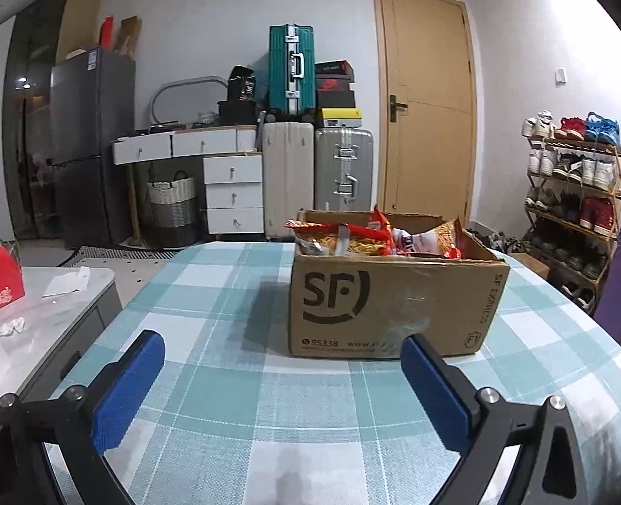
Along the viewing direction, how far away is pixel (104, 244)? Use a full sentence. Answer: The depth at pixel (104, 244) is 1.88 meters.
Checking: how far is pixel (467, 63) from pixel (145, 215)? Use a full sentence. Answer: The real-world distance between pixel (467, 63) and pixel (145, 215) is approximately 3.68 meters.
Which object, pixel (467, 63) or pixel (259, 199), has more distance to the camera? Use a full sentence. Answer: Comparing pixel (467, 63) with pixel (259, 199), the object at greater depth is pixel (467, 63).
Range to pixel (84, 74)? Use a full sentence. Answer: Pixel (84, 74) lies at roughly 1.35 meters from the camera.
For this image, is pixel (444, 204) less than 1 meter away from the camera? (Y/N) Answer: N
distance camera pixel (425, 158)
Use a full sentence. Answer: The depth of pixel (425, 158) is 2.63 meters.
